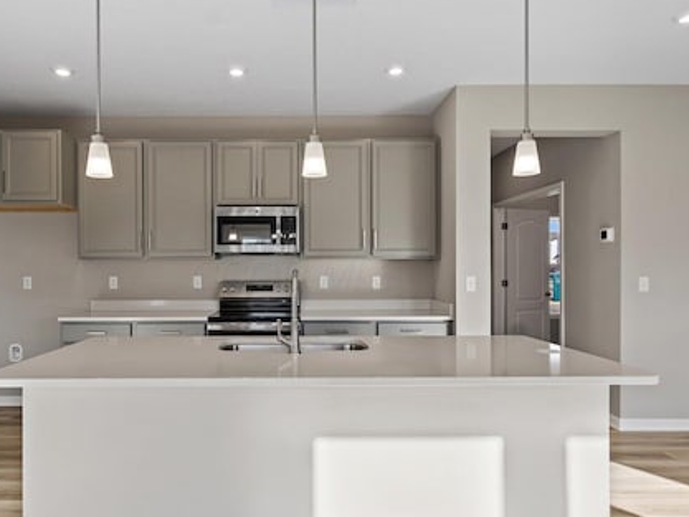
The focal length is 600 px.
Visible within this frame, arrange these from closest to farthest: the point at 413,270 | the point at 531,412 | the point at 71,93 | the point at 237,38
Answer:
1. the point at 531,412
2. the point at 237,38
3. the point at 71,93
4. the point at 413,270

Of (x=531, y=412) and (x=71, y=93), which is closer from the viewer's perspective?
(x=531, y=412)

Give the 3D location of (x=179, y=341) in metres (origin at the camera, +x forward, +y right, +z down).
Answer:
(2.84, -0.80, 0.40)

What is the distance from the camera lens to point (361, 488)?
2257 mm

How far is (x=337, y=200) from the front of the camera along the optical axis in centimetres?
492

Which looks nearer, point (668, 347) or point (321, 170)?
point (321, 170)

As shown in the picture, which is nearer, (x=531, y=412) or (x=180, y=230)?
(x=531, y=412)

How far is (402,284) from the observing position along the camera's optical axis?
5268 millimetres

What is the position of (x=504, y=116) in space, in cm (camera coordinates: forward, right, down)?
(450, 115, -102)

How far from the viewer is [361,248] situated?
4.93 m

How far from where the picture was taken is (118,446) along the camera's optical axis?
219 centimetres

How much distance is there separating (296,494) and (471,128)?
310 centimetres

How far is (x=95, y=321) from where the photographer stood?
4.40 m

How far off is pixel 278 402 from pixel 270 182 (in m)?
2.89

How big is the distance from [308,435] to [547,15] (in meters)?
2.53

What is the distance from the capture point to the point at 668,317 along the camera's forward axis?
464 cm

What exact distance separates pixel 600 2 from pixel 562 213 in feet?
8.56

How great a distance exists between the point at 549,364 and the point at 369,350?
0.74 meters

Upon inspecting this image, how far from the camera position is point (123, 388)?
2.19 metres

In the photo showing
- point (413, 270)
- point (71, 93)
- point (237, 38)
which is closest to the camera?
point (237, 38)

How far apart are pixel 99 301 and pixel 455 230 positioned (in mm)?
3014

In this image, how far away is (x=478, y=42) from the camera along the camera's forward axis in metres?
3.66

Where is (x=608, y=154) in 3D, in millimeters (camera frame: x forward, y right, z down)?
(4818, 2005, -790)
